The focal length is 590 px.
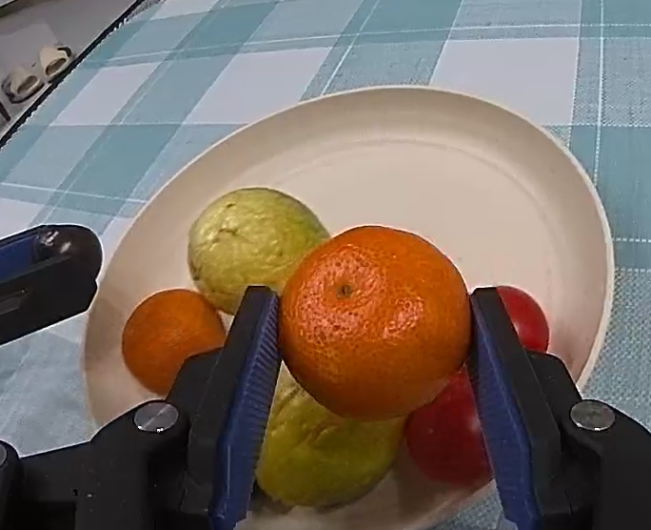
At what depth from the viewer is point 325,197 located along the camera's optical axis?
25.3cm

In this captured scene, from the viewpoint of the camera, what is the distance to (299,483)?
0.478 ft

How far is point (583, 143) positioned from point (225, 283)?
0.158 meters

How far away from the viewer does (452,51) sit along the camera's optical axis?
300 mm

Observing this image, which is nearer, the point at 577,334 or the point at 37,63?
the point at 577,334

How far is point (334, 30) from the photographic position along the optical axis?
1.171ft

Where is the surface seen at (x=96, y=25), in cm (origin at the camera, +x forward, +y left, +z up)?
(196.7, 89.3, 87.4)

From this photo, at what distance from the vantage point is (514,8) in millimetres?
308

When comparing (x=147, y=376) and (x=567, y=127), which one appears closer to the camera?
(x=147, y=376)

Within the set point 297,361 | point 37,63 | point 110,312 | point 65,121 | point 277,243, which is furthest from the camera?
point 37,63

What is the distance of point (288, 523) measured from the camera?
0.539 ft

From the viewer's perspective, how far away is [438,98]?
0.780 feet

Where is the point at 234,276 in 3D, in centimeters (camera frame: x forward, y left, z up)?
(18.9, 2.9, -0.4)

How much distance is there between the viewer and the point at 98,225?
0.311m

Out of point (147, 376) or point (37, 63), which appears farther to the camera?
point (37, 63)

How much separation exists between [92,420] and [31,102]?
1.780 m

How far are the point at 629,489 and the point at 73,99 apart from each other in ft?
1.553

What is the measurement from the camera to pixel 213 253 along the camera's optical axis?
0.190 meters

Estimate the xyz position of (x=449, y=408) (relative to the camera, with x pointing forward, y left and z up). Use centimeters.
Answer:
(14.4, -3.1, -3.7)

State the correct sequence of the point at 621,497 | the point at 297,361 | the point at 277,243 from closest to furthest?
the point at 621,497 < the point at 297,361 < the point at 277,243

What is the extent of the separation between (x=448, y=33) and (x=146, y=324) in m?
0.234

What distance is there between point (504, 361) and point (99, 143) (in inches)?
13.56

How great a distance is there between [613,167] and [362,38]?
18.8cm
